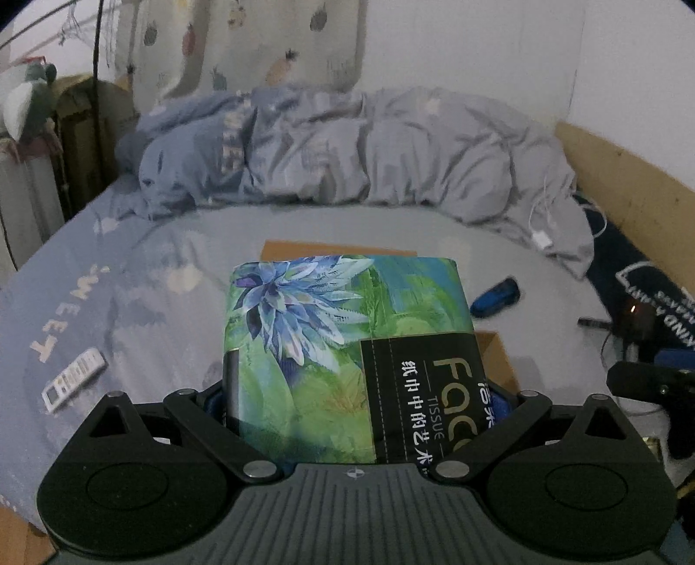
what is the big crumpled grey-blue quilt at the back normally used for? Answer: keeping warm while sleeping
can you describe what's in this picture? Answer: a black gripper is around a green tissue pack with a blue flower on it, in front of a bed with rumpled grey-blue bedding and a few small items on it.
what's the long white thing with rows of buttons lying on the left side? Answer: it looks like a white remote control.
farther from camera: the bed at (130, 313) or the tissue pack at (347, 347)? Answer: The bed.
